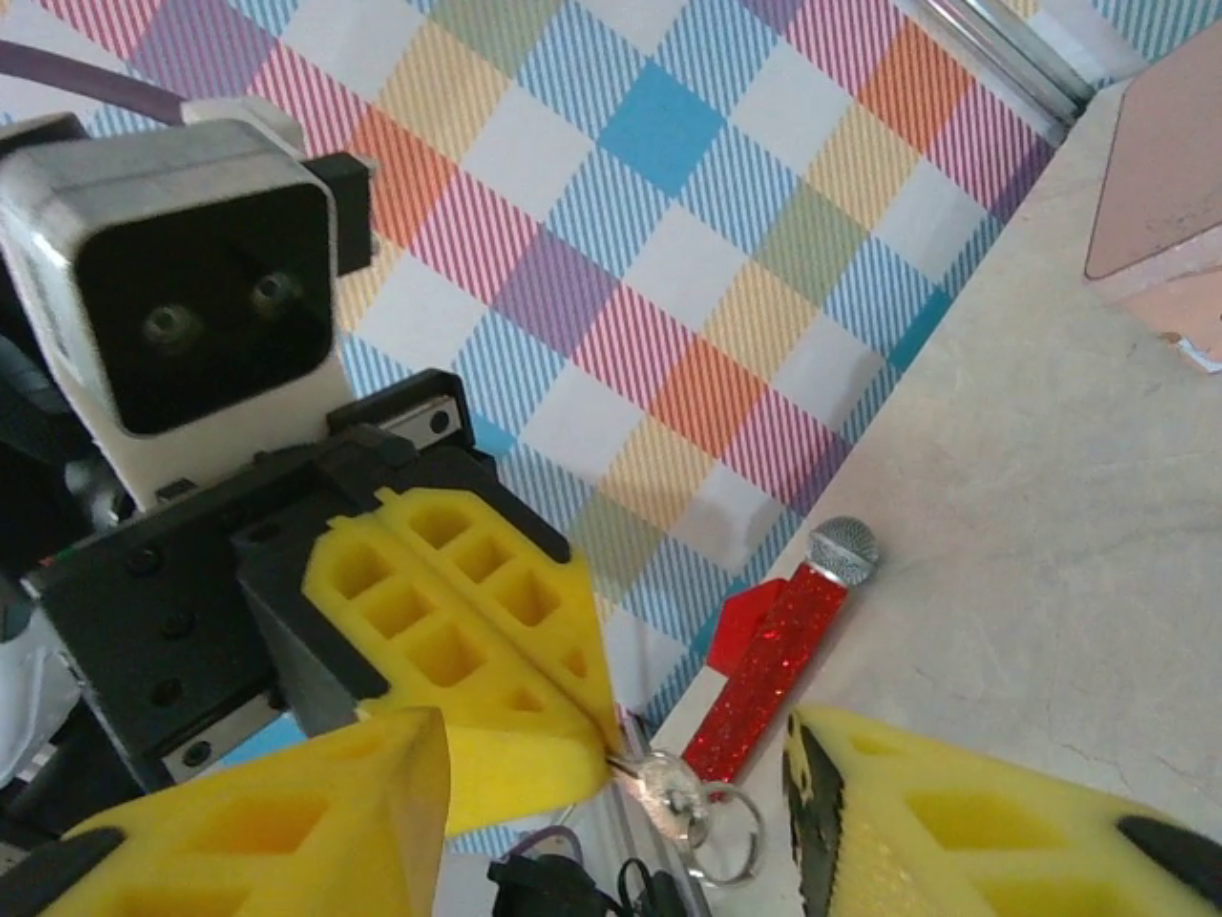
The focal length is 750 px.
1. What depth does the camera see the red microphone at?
52.7 centimeters
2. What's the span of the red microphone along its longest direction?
21.6 centimeters
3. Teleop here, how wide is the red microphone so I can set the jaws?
4.0 centimeters
